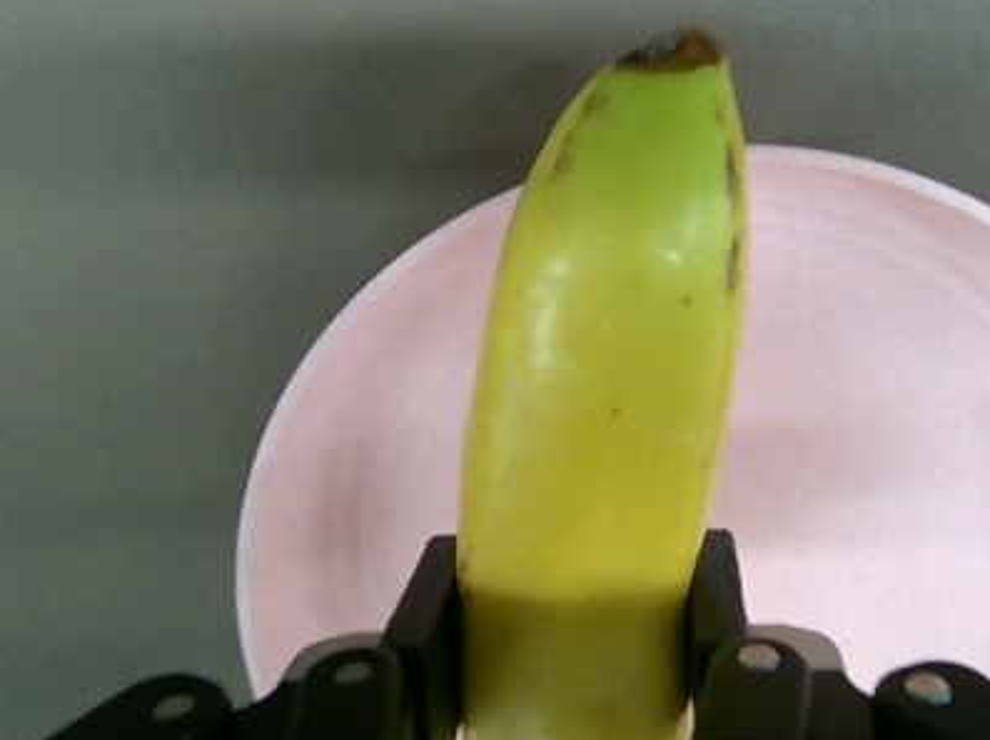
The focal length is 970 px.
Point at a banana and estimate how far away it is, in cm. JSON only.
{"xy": [597, 327], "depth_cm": 12.0}
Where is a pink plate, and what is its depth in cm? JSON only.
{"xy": [963, 427], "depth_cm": 20.0}
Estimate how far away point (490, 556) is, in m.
0.130
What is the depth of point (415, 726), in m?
0.122
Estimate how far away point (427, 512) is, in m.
0.206
